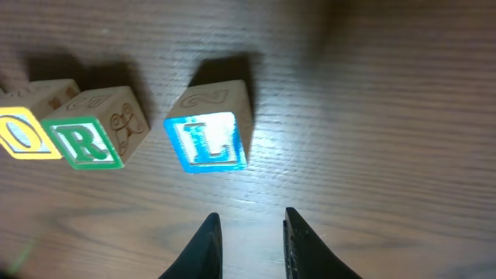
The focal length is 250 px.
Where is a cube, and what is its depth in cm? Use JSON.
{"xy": [209, 119], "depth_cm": 9.8}
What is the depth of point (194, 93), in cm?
11.6
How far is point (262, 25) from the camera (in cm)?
10.3
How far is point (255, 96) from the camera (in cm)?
12.3
